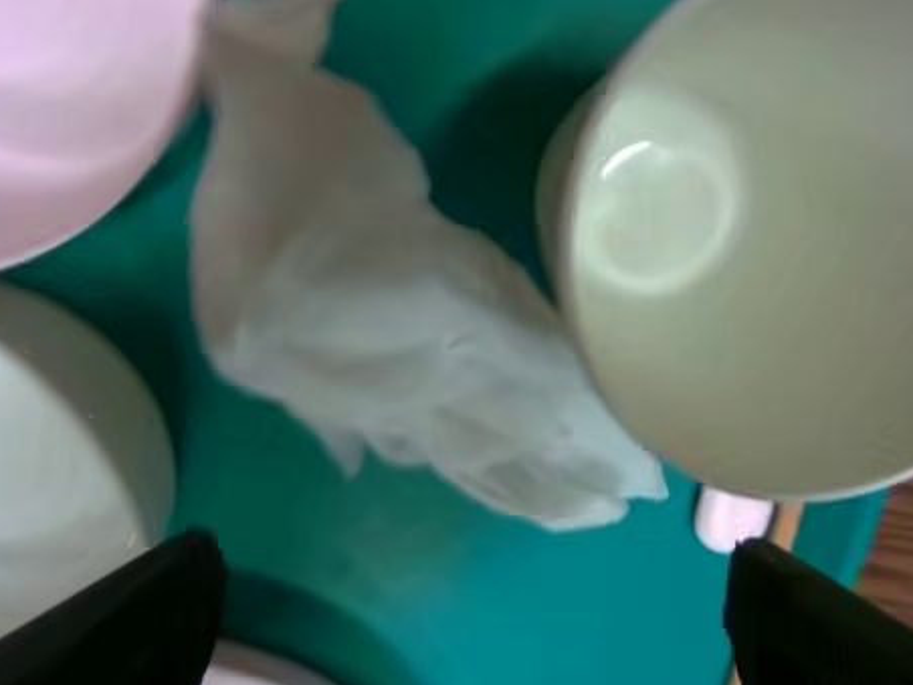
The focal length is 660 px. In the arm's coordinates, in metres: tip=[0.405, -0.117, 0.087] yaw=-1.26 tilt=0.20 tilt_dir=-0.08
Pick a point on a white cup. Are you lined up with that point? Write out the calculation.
White cup: at (829, 178)
Where the gripper would land: (455, 405)
Gap right in the picture ≈ 0.077 m
Gap up in the picture ≈ 0.052 m
Picture right, in the arm's axes = (cos(yaw), sin(yaw)) = (cos(-1.26), sin(-1.26)) = (0.306, -0.952)
Picture up, in the arm's axes = (-sin(yaw), cos(yaw)) = (0.952, 0.306)
Move = gap right × picture right + gap up × picture up = 0.077 × (0.306, -0.952) + 0.052 × (0.952, 0.306) = (0.073, -0.057) m
Target = tip + move = (0.405, -0.117) + (0.073, -0.057) = (0.478, -0.174) m
Length of the move = √(0.073² + (-0.057)²) = 0.093 m
Lined up (within 0.02 m)? 0.093 ≥ 0.02, so no
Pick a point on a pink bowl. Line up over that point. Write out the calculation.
Pink bowl: at (13, 69)
Where the gripper would land: (455, 405)
Gap right in the picture ≈ -0.100 m
Gap up in the picture ≈ 0.075 m
Picture right, in the arm's axes = (cos(yaw), sin(yaw)) = (cos(-1.26), sin(-1.26)) = (0.306, -0.952)
Picture up, in the arm's axes = (-sin(yaw), cos(yaw)) = (0.952, 0.306)
Move = gap right × picture right + gap up × picture up = -0.100 × (0.306, -0.952) + 0.075 × (0.952, 0.306) = (0.041, 0.118) m
Target = tip + move = (0.405, -0.117) + (0.041, 0.118) = (0.446, 0.001) m
Length of the move = √(0.041² + 0.118²) = 0.125 m
Lined up before moving (within 0.02 m)? 0.125 ≥ 0.02, so no
